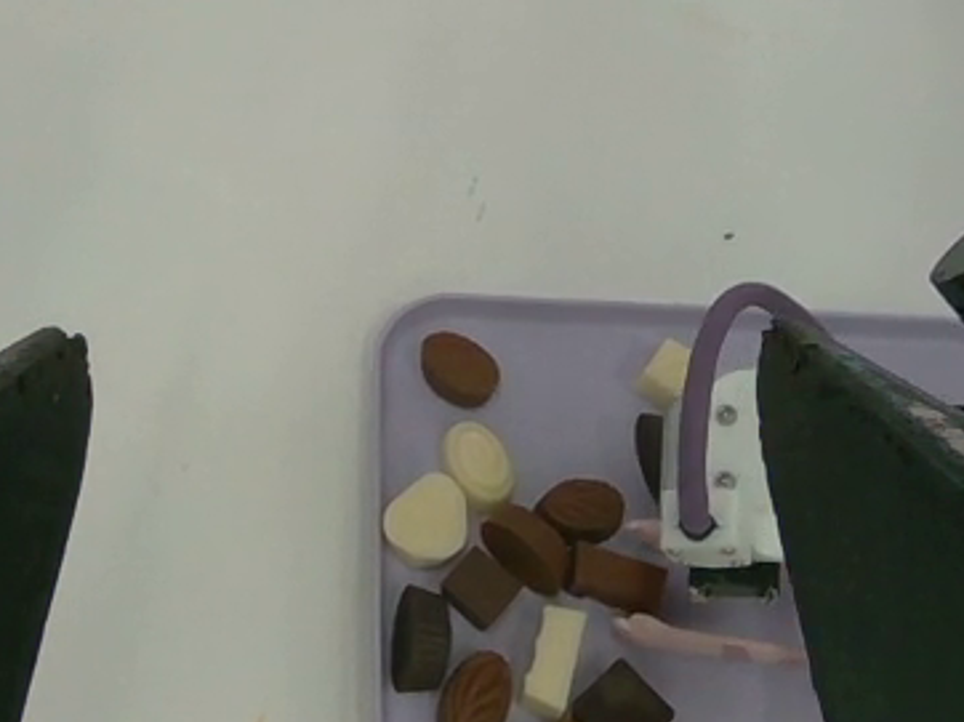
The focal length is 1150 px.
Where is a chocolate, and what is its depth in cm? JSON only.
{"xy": [422, 611], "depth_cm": 41.0}
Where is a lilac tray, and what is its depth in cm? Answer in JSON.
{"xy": [571, 347], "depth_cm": 50.5}
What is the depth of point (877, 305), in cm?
54.4
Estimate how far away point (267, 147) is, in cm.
55.2
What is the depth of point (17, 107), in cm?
54.6
